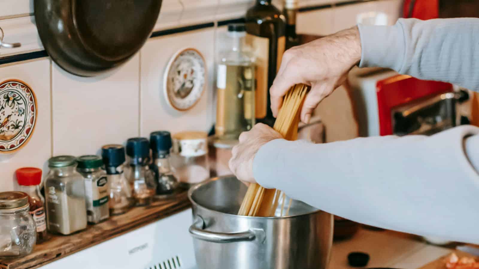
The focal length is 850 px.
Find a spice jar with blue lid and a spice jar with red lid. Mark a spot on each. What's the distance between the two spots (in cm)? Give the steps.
Spice jar with blue lid: at (117, 179), depth ≈ 137.7 cm
Spice jar with red lid: at (34, 198), depth ≈ 126.2 cm
Offset in the image plane ≈ 10.9 cm
Depth offset = 137.7 − 126.2 = 11.5 cm
Straight-line distance = √(offset in the image plane² + depth offset²) = √(10.9² + 11.5²) = 15.8 cm
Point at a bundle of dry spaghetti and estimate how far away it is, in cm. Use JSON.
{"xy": [289, 132], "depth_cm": 126.4}
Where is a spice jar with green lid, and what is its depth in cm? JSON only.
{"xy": [65, 196], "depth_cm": 127.7}
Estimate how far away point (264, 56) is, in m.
1.577
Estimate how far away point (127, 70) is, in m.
1.413
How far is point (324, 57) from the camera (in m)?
1.260
